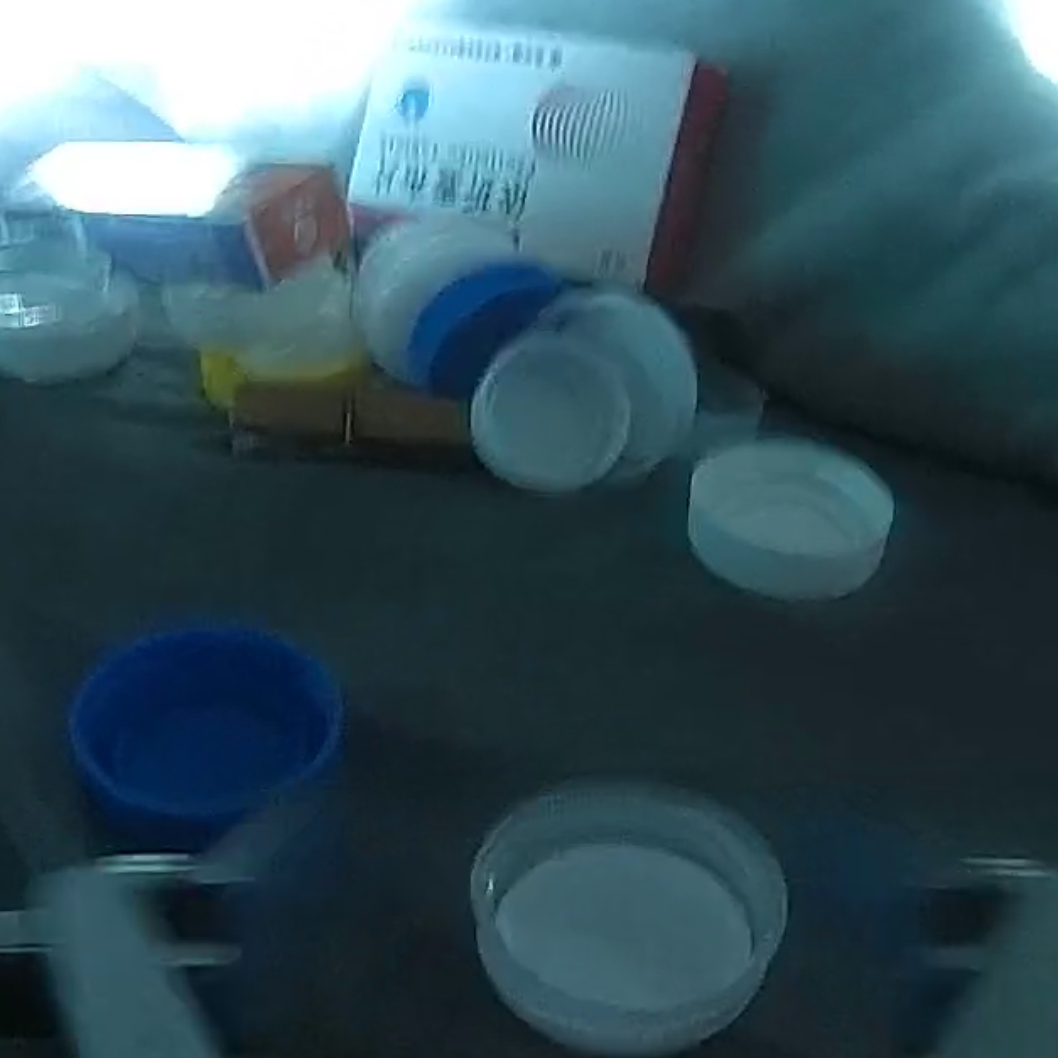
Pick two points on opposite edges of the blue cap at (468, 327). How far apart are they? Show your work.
Real size ~ 3.6 cm
Edges: (418, 384), (527, 262)
Size in the image = sqrt((527 - 418)**2 + (384 - 262)**2) = 164 px
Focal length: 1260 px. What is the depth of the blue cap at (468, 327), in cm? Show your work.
Distance from the camera = focal length * real size / size in the image = 1260 * 3.6 / 164 = 27.7 cm
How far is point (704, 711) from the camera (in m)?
0.208
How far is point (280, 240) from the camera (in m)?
0.268
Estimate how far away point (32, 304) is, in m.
0.273
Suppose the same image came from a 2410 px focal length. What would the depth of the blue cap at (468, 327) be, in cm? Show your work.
Distance from the camera = focal length * real size / size in the image = 2410 * 3.6 / 164 = 52.9 cm
